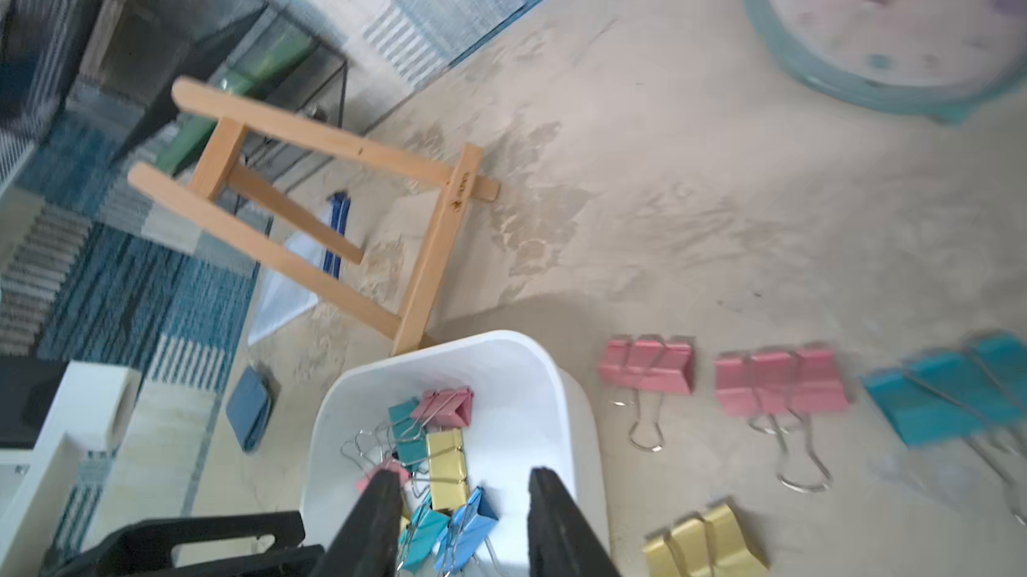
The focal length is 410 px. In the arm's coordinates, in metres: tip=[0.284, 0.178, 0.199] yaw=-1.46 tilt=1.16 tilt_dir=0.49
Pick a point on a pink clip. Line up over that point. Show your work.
Pink clip: at (795, 380)
Going straight down, the gripper lands at: (698, 521)
Error right in the image: about 0.062 m
Error up in the image: about 0.053 m
Image right, in the arm's axes = (cos(yaw), sin(yaw)) = (cos(-1.46), sin(-1.46)) = (0.111, -0.994)
Image up, in the arm's axes = (-sin(yaw), cos(yaw)) = (0.994, 0.111)
Move = error right * image right + error up * image up = 0.062 * (0.111, -0.994) + 0.053 * (0.994, 0.111) = (0.060, -0.056) m
New position = tip + move = (0.284, 0.178) + (0.060, -0.056) = (0.344, 0.122) m
Length of the move = sqrt(0.060^2 + (-0.056)^2) = 0.082 m
Lined up before the move (within 0.02 m)? 0.082 >= 0.02, so no
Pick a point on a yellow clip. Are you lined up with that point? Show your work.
Yellow clip: at (447, 459)
Going straight down, the gripper lands at: (698, 521)
Error right in the image: about -0.166 m
Error up in the image: about 0.041 m
Image right, in the arm's axes = (cos(yaw), sin(yaw)) = (cos(-1.46), sin(-1.46)) = (0.111, -0.994)
Image up, in the arm's axes = (-sin(yaw), cos(yaw)) = (0.994, 0.111)
Move = error right * image right + error up * image up = -0.166 * (0.111, -0.994) + 0.041 * (0.994, 0.111) = (0.022, 0.170) m
New position = tip + move = (0.284, 0.178) + (0.022, 0.170) = (0.306, 0.348) m
Length of the move = sqrt(0.022^2 + 0.170^2) = 0.171 m
Lined up (within 0.02 m)? 0.171 >= 0.02, so no
